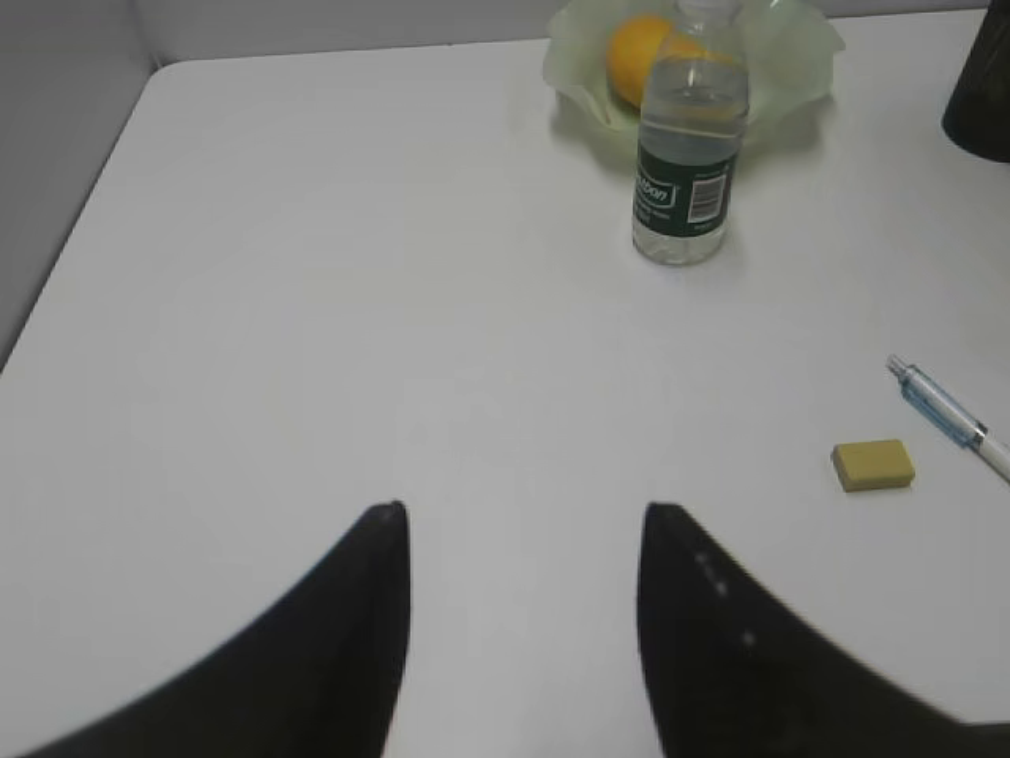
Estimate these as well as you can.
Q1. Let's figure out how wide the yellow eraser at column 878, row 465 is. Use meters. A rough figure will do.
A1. 0.02 m

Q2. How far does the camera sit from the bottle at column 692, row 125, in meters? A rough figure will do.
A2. 0.42 m

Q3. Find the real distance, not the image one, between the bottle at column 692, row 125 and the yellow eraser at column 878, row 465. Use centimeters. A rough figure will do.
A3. 20 cm

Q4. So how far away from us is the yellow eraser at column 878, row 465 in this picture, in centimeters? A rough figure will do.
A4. 38 cm

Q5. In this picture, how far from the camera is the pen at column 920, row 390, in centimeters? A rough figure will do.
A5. 41 cm

